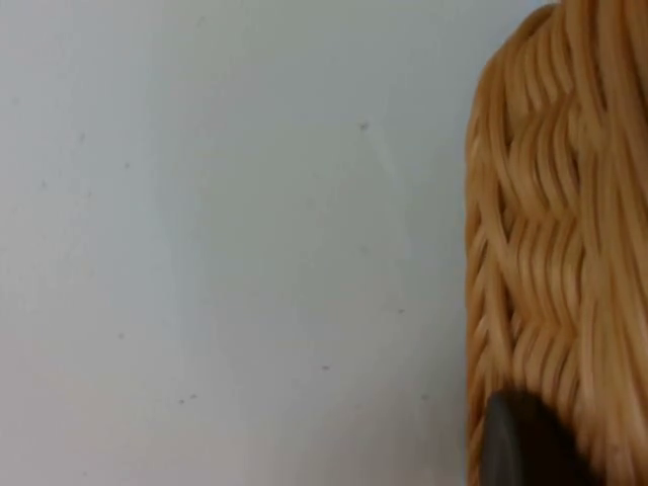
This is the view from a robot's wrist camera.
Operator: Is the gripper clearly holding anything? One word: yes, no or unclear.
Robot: Unclear
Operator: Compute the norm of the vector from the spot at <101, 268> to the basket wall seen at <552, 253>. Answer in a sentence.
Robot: It comes to 10.4 centimetres.
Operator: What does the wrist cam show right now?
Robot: A tan woven wicker object along the right side of a pale, speckled surface, with a dark blurry shape at the bottom edge.
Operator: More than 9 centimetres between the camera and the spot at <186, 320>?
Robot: yes
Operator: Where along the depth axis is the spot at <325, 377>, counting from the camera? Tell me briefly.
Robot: Depth: 16.9 centimetres.
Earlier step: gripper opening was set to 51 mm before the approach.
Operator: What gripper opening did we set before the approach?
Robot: 51 mm
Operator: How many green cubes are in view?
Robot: There are no green cubes in view.
